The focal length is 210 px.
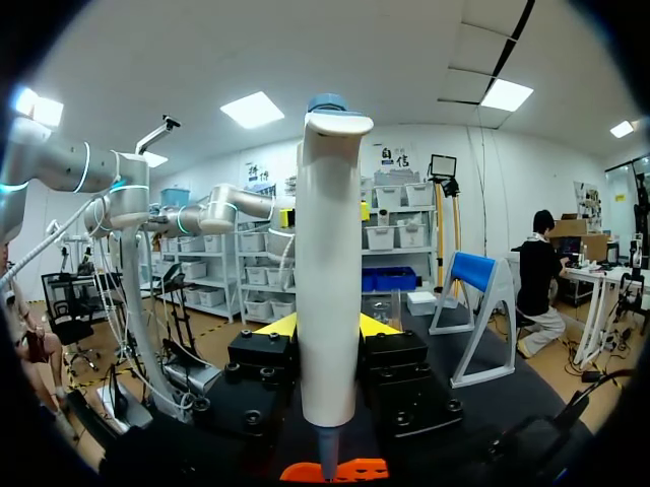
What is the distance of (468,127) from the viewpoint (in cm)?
232.4

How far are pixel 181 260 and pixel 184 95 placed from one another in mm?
2683

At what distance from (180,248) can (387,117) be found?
3700 mm

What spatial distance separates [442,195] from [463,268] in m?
2.25

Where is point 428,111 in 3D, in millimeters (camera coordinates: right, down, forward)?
(1261, -1604, 2177)

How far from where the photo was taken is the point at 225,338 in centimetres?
204.8

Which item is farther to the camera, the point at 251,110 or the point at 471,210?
the point at 471,210

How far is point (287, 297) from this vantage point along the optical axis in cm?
267.7

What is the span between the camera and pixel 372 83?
178.6 centimetres

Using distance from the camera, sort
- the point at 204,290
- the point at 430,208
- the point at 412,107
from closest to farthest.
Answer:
the point at 430,208 < the point at 412,107 < the point at 204,290

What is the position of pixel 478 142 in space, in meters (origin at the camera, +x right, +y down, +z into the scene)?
(2.141, -1.349, 2.291)

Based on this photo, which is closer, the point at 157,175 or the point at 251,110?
the point at 251,110

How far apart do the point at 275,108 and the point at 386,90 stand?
4.162ft

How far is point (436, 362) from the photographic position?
0.42 metres

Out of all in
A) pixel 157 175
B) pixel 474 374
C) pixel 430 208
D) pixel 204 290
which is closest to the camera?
pixel 474 374

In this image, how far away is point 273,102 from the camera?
208.2cm

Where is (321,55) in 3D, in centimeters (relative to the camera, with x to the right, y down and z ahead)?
(-6.8, -159.5, 137.7)

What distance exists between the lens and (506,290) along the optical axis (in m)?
0.29

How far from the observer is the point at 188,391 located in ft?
2.53

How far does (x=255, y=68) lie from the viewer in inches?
57.37

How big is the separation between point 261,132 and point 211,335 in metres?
2.81

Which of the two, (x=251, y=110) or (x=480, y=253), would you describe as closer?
(x=251, y=110)

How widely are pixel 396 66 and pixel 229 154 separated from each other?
2.99m
